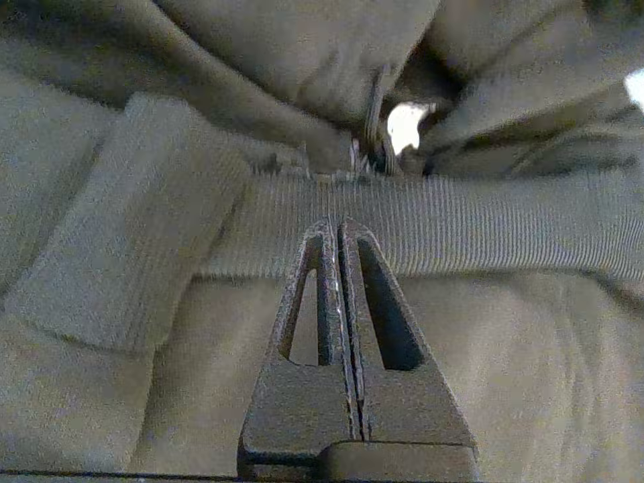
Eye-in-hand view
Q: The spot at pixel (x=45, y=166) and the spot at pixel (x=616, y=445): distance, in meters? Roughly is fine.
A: 0.28
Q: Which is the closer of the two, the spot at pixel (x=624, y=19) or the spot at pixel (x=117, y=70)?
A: spot at pixel (x=117, y=70)
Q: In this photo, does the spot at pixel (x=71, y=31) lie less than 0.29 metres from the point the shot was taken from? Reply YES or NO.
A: YES
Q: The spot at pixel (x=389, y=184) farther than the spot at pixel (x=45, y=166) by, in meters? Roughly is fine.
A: 0.04
